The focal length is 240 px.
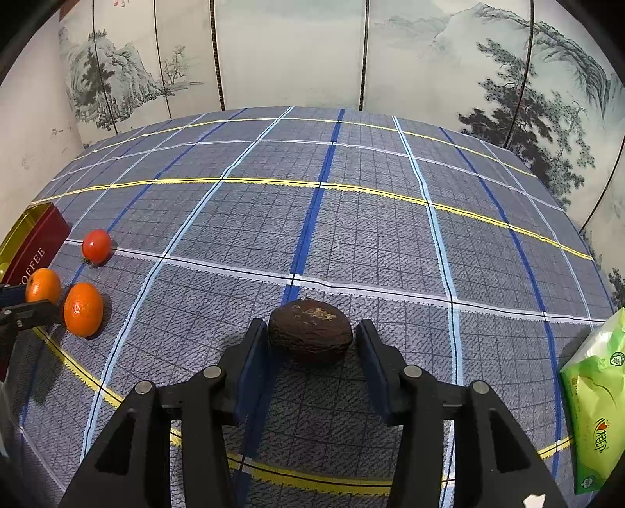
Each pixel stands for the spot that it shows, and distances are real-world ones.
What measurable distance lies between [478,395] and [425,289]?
92 mm

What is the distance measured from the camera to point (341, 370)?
0.112m

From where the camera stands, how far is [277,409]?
3.90 inches

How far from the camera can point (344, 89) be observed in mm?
608

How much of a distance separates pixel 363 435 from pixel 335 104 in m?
0.835

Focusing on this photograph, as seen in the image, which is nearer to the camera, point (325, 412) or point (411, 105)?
point (325, 412)

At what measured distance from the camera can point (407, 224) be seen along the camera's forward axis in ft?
0.598

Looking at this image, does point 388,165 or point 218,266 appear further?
point 388,165

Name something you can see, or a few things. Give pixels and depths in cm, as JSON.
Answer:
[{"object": "checked tablecloth", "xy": [352, 219], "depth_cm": 18.4}, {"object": "wrinkled dark-brown fruit", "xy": [311, 336], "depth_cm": 10.2}]

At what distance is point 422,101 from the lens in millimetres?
547

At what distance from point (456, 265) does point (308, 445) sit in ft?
0.499

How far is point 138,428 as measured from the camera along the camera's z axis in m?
0.044

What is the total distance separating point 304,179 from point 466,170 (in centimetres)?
23.1

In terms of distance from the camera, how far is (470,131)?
533 millimetres

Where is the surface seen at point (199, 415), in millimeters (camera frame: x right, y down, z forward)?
(-32, 43, 54)

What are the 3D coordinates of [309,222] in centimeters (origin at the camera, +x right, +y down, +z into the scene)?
(-0.1, -3.3, 18.1)

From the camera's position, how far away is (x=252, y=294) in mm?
141

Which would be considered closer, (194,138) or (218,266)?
(218,266)
